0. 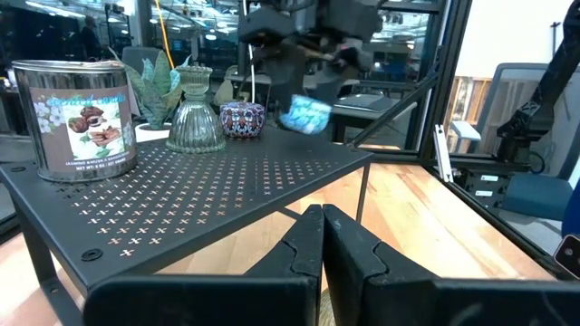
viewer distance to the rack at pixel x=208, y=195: 236 millimeters
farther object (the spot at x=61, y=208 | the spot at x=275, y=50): the spot at x=275, y=50
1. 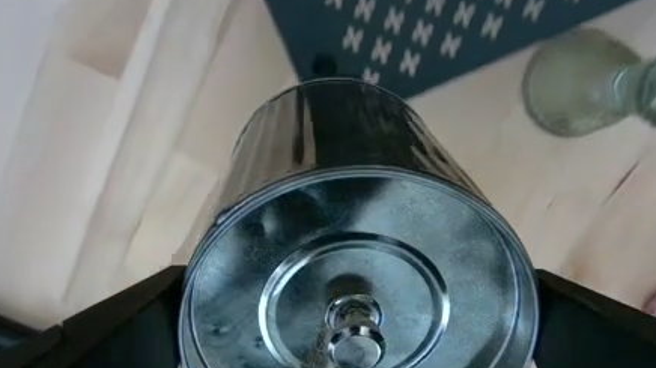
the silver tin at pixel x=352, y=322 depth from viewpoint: 94 millimeters
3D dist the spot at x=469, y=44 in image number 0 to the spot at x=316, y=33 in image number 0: 3180 millimeters
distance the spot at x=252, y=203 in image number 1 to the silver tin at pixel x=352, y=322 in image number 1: 30 millimeters
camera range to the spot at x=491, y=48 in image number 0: 2808 millimeters
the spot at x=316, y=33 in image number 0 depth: 343 millimeters
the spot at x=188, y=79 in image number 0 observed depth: 324 millimeters
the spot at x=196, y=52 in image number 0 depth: 3064 millimeters
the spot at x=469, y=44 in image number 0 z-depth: 2828 millimeters
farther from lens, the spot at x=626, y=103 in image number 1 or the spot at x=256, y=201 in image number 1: the spot at x=626, y=103 in image number 1
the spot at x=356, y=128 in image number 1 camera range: 115 millimeters
